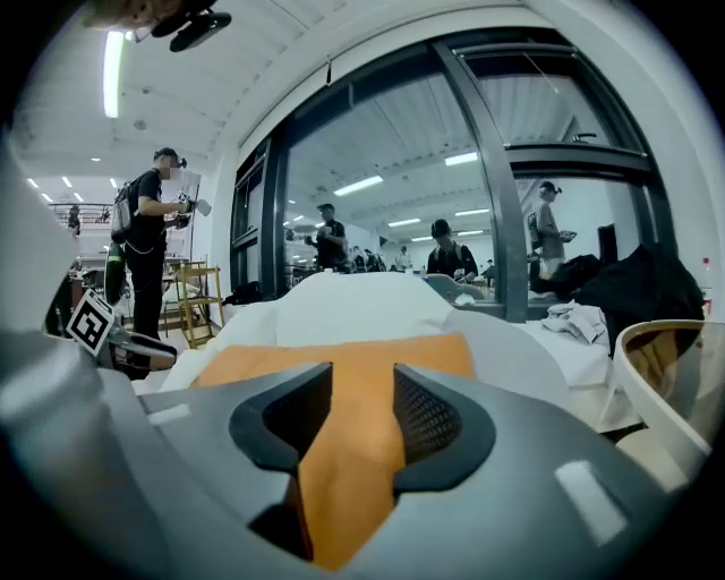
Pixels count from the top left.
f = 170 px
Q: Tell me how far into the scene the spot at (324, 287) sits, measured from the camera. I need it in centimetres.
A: 42.2 centimetres
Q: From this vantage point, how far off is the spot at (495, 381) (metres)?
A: 0.158 metres
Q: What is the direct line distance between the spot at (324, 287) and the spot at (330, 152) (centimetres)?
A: 328.9 centimetres
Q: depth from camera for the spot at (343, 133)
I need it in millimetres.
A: 2225 millimetres
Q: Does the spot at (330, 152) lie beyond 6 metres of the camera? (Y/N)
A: N
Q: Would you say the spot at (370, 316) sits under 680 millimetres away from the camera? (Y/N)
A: Y
